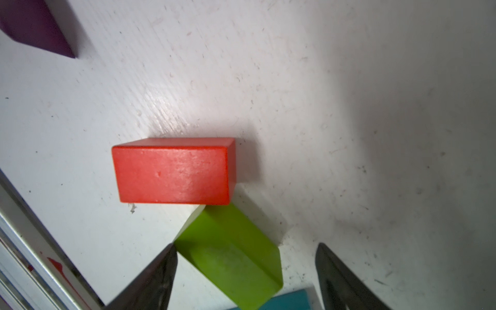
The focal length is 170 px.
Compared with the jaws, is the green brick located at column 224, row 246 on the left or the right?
left

